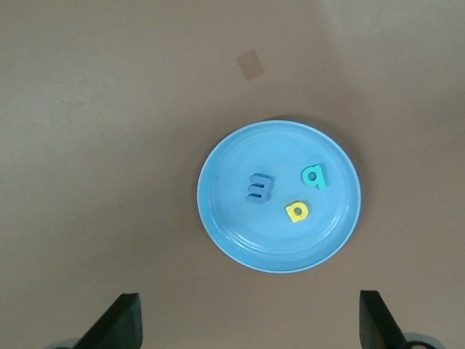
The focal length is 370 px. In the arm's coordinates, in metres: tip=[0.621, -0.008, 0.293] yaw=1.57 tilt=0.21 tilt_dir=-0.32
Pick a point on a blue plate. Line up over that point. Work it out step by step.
Blue plate: at (298, 166)
Spot straight below the gripper: (282, 141)
Error right in the picture ≈ 0.019 m
Error up in the picture ≈ -0.031 m
Picture right, in the arm's axes = (cos(yaw), sin(yaw)) = (cos(1.57), sin(1.57)) = (0.001, 1.000)
Picture up, in the arm's axes = (-sin(yaw), cos(yaw)) = (-1.000, 0.001)
Move = error right × picture right + error up × picture up = 0.019 × (0.001, 1.000) + (-0.031) × (-1.000, 0.001) = (0.031, 0.019) m
Goal = tip + move = (0.621, -0.008) + (0.031, 0.019) = (0.652, 0.011) m
Length of the move = √(0.031² + 0.019²) = 0.036 m
Lined up before the move (within 0.02 m)? 0.036 ≥ 0.02, so no
